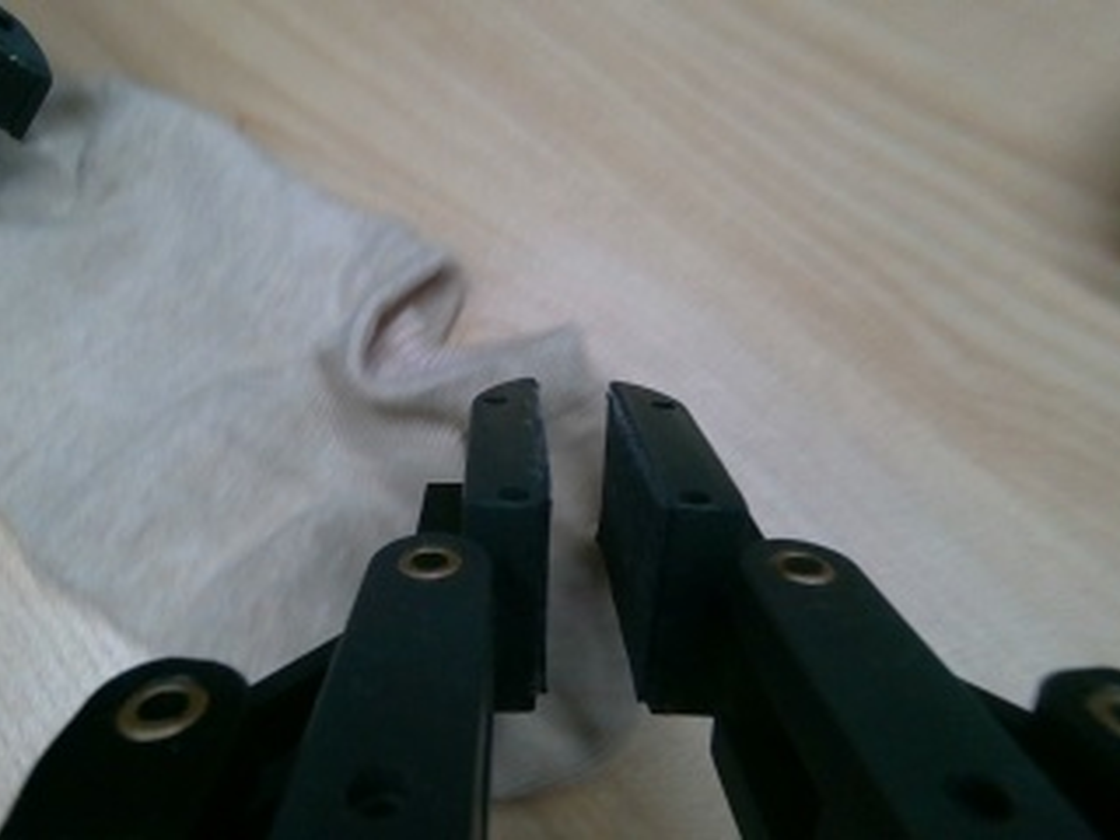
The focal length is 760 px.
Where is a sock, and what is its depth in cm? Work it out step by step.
Pixel: (152, 334)
Edges: (133, 635), (374, 217)
Size in the image = √((374 - 133)² + (635 - 217)²) = 482 px
Physical size ≈ 8.4 cm
Depth = focal length · physical size / size in the image = 760 · 8.4 / 482 = 13.2 cm
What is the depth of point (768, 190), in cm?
15.5
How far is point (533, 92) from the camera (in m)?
0.169
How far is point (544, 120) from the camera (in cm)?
16.5
